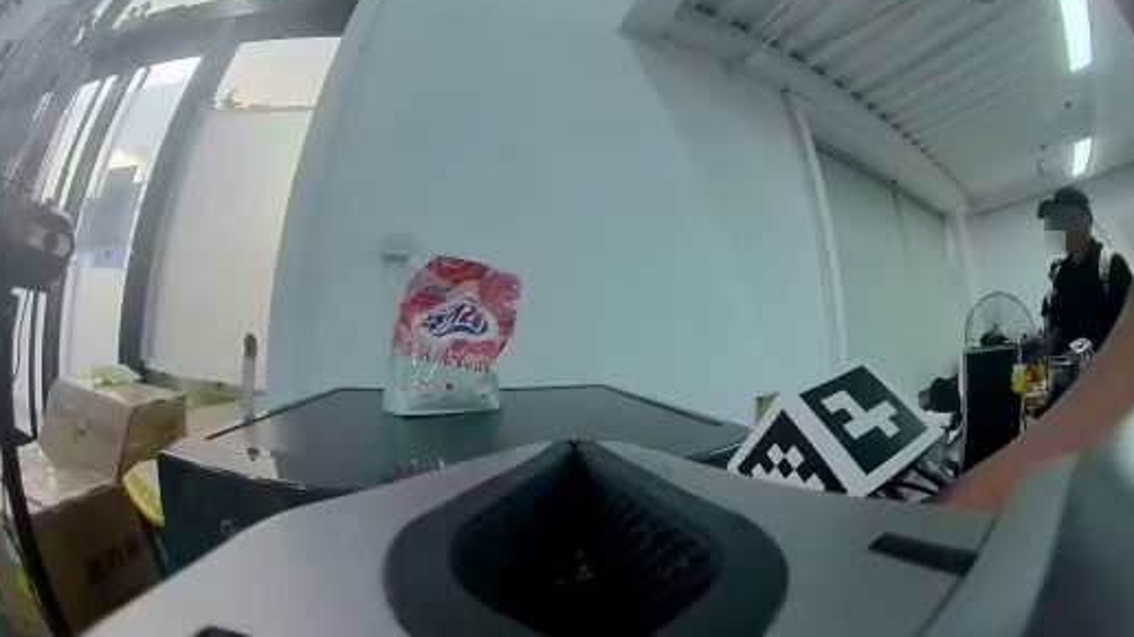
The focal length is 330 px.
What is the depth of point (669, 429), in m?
0.372
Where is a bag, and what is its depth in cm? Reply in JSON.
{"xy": [453, 326], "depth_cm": 51.1}
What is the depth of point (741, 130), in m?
1.548
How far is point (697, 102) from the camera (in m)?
1.481
